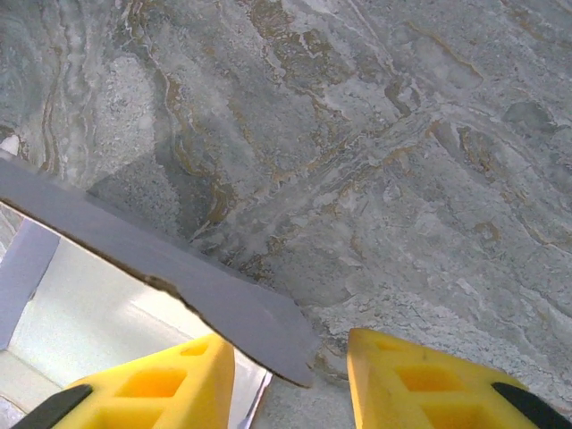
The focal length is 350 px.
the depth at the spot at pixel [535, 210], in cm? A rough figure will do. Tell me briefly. From the viewpoint of this photo, the spot at pixel [535, 210] is 21 centimetres away.
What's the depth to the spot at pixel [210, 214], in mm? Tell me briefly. Looking through the camera, the spot at pixel [210, 214] is about 254 millimetres away.
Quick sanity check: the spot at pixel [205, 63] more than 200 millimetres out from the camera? yes
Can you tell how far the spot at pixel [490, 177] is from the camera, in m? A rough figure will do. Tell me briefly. Measured from the camera, the spot at pixel [490, 177] is 0.22 metres away.
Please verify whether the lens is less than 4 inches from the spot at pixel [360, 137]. no
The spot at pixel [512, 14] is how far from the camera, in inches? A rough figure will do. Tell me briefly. The range from the camera to the spot at pixel [512, 14] is 9 inches.
